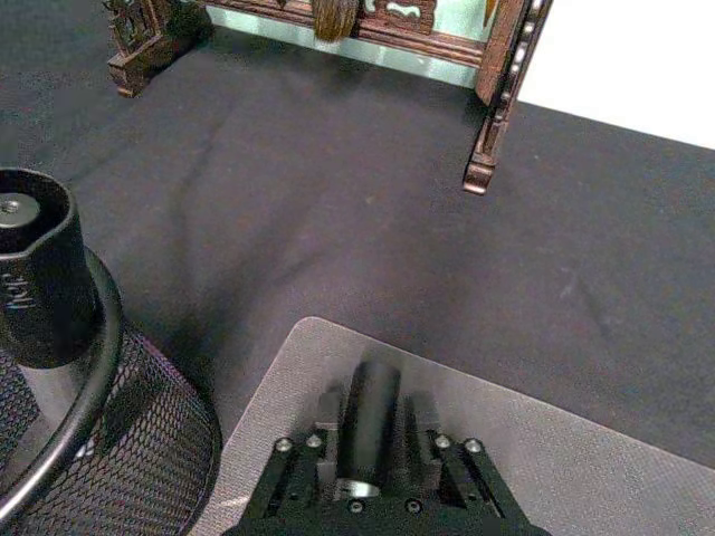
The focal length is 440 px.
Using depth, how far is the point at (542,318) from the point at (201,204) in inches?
About 7.7 inches, straight-line.
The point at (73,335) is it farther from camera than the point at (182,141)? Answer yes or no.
no
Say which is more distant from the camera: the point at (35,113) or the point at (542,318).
the point at (35,113)
